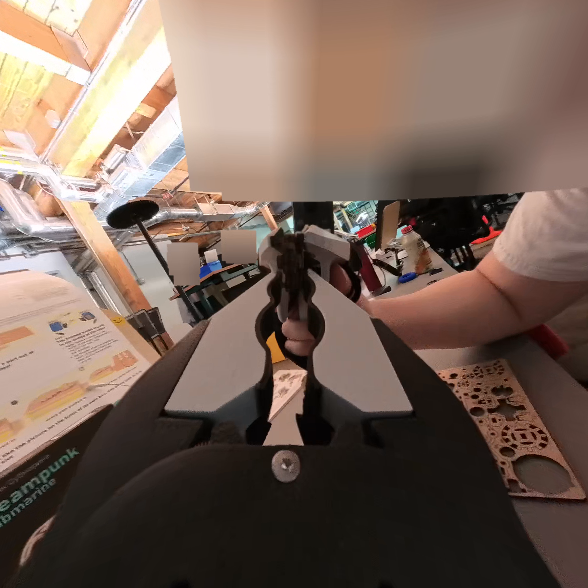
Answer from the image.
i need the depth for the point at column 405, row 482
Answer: Approximately 0.048 m
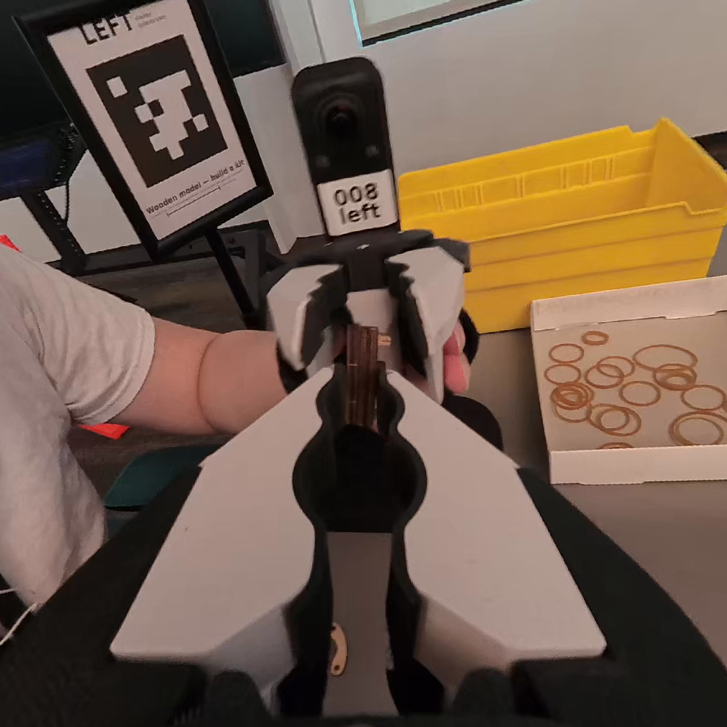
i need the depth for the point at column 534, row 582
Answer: Approximately 0.070 m
